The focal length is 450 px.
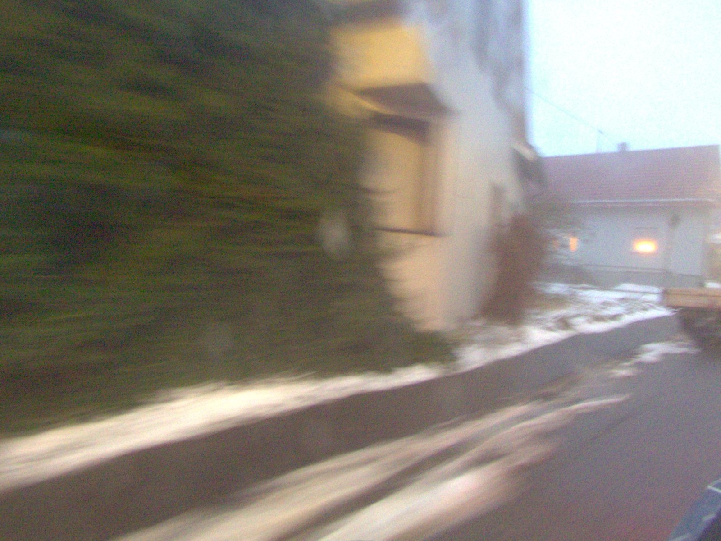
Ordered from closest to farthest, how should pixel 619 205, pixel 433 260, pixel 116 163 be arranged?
pixel 116 163, pixel 433 260, pixel 619 205

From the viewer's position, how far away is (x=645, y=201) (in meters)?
25.1

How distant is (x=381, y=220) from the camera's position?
19.7ft

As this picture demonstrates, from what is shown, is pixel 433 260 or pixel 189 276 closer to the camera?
pixel 189 276

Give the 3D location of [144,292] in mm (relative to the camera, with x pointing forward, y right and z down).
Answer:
(3845, -1849, 178)

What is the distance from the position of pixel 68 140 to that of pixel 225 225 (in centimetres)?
142

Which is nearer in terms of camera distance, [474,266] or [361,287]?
[361,287]

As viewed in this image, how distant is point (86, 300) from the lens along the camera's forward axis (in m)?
3.55

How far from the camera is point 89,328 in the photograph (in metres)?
3.42

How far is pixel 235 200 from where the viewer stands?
453 cm

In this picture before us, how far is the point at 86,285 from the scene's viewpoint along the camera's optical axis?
3.72 meters

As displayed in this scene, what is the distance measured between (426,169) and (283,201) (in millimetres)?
2407

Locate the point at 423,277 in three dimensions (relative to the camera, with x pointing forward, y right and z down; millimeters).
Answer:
(6010, 846, 97)

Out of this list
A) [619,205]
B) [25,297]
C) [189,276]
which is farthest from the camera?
[619,205]

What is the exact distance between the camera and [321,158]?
506 cm

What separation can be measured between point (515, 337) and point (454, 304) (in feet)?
4.93

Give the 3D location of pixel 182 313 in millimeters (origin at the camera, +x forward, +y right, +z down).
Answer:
(4173, -1651, 380)

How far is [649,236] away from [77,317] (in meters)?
28.8

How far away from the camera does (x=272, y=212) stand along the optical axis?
4659 mm

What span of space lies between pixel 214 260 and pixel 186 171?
864mm

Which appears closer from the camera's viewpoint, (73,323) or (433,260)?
(73,323)

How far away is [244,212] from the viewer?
4.51 metres

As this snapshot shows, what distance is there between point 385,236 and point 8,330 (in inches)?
154
